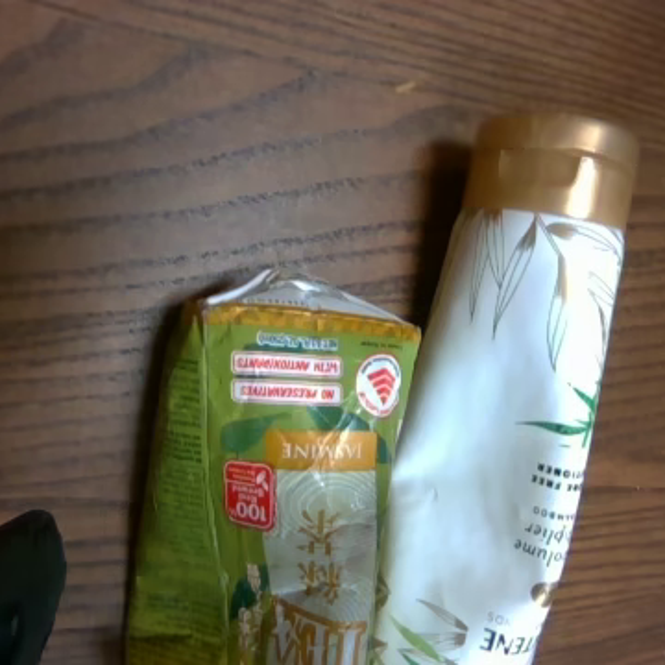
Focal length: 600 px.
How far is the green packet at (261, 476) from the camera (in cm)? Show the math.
Actual size ≈ 5.6 cm
Edge pixels: (152, 459), (386, 497)
Size in the image = √((386 − 152)² + (497 − 459)²) = 237 px
Distance = focal length × actual size / size in the image = 600 × 5.6 / 237 = 14.2 cm
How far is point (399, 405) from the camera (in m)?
0.144
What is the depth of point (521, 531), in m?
0.163
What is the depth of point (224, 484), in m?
0.133
